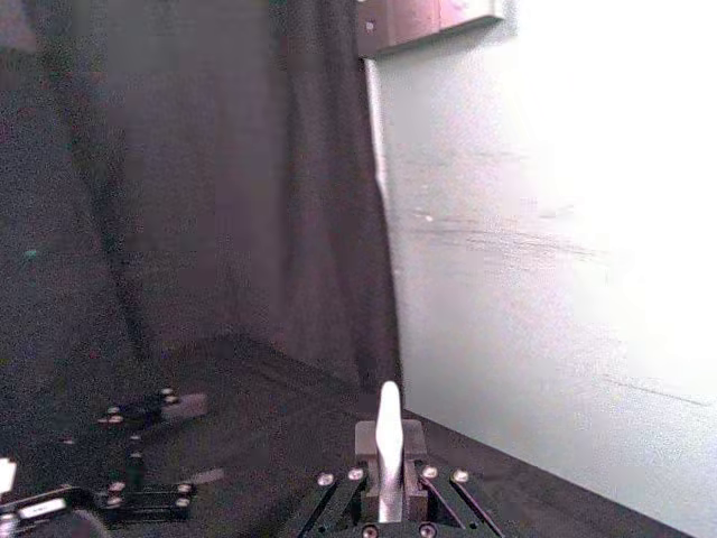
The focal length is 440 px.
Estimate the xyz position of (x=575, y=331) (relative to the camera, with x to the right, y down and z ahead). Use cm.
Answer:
(33.6, 9.5, 67.9)

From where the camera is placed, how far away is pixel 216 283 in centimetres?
82.2

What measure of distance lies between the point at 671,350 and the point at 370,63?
0.67m

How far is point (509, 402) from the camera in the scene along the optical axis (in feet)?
2.62

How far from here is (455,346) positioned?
85.3 centimetres

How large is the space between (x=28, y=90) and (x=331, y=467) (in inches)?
25.12

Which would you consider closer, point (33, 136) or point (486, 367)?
point (33, 136)

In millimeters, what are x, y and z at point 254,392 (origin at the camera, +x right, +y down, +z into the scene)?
(-146, 174, 623)

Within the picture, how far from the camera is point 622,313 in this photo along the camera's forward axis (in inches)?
24.58

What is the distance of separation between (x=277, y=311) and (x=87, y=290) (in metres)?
0.33

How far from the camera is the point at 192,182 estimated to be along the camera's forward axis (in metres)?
0.76

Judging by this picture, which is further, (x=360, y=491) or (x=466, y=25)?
(x=466, y=25)

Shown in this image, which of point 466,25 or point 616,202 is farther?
point 466,25

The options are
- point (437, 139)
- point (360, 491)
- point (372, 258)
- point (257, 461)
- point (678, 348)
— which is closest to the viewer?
point (360, 491)

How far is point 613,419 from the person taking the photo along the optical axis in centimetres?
67.1

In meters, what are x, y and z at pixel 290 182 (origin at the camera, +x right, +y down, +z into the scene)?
(-0.126, -0.164, 0.828)

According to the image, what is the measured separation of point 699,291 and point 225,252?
729 mm

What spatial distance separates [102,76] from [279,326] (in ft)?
1.70

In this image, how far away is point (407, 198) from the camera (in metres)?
0.85

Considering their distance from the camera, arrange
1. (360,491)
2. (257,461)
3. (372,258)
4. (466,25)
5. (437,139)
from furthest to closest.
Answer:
(372,258), (437,139), (466,25), (257,461), (360,491)

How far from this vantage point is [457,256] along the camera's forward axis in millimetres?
800

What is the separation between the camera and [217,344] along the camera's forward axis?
810 millimetres

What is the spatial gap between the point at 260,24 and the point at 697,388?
0.86 meters
